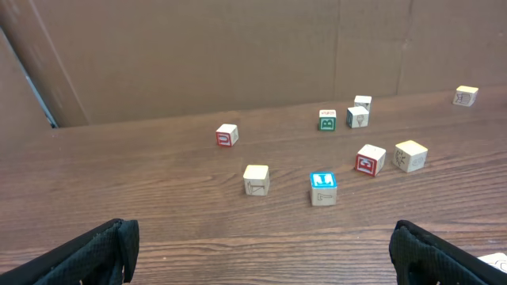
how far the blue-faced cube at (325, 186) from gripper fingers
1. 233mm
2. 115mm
1
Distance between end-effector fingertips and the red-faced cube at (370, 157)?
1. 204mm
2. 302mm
2
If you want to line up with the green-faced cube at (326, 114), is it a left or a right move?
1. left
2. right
2
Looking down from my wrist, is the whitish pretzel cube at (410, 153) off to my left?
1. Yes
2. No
2
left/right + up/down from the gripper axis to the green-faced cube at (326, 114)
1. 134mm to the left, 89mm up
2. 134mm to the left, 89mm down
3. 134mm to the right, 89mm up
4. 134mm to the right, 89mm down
4
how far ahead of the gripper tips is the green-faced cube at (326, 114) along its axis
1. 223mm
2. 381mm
2
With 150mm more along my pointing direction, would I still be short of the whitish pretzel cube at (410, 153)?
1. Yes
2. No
1
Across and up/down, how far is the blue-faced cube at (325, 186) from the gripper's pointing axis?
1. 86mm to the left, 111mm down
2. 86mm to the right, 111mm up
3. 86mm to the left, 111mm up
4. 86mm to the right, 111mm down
4
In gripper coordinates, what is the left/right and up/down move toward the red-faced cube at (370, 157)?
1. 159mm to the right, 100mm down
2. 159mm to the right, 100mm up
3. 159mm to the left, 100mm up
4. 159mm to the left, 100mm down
1
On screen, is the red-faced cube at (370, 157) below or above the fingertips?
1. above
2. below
1
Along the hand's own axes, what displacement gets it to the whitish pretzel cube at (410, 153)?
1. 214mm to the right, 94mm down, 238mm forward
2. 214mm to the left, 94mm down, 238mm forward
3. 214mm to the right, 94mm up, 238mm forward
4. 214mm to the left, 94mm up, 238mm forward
1
